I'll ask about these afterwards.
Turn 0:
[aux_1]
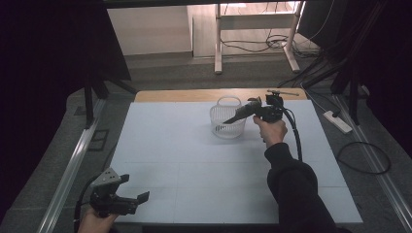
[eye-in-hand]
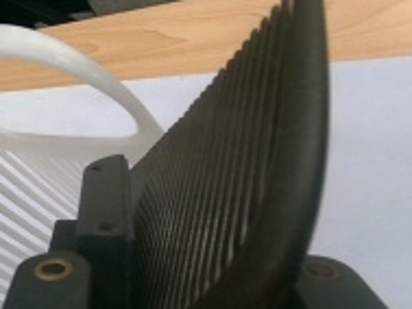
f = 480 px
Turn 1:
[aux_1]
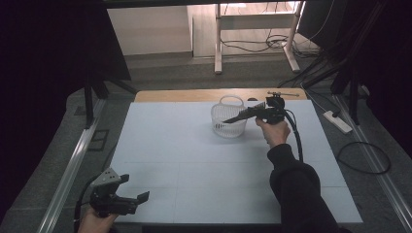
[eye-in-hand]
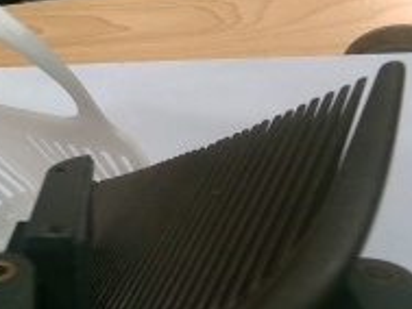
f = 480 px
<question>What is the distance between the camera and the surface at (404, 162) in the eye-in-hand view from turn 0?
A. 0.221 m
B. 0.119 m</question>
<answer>A.</answer>
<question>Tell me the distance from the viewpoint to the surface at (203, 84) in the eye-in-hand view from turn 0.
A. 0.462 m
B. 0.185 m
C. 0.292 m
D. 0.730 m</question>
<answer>C.</answer>
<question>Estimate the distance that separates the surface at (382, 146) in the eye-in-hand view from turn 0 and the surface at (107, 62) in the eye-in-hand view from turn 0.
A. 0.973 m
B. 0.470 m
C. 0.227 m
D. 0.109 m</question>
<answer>C.</answer>
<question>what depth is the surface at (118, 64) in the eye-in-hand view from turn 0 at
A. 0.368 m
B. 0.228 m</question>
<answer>A.</answer>
